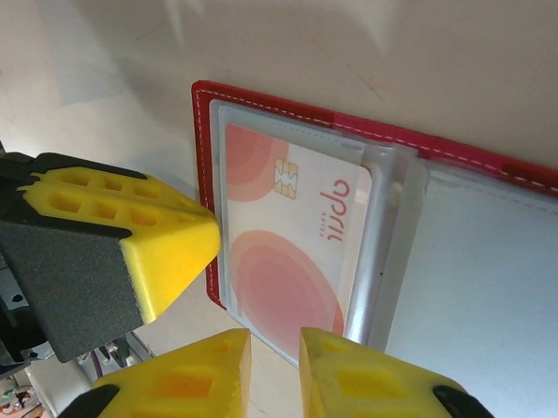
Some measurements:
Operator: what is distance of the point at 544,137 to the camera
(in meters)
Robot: Approx. 0.071 m
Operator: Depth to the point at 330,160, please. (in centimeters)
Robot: Approx. 9.8 cm
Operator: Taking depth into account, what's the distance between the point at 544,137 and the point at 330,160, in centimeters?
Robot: Approx. 4.6 cm
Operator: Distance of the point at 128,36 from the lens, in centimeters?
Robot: Approx. 15.8 cm
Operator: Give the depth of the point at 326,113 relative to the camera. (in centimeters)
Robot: Approx. 10.2 cm
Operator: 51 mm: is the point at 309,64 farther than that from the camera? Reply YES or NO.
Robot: YES
